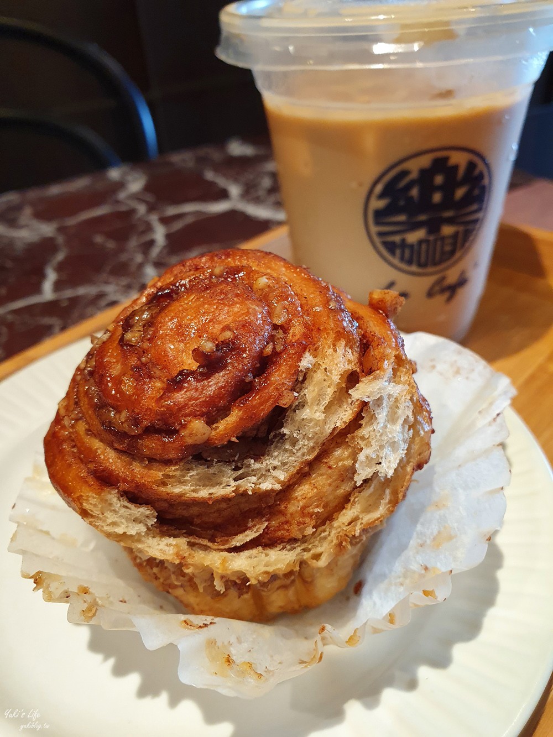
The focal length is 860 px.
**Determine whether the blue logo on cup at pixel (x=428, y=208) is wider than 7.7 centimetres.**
nope

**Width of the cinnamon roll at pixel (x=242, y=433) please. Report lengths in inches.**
3.1 inches

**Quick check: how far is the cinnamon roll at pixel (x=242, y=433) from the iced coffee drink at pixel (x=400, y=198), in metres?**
0.102 metres

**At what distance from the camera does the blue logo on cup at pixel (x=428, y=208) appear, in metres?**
0.251 metres

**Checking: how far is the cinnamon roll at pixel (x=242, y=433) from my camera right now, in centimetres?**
18.2 centimetres

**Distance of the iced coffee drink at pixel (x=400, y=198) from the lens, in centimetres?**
25.0 centimetres

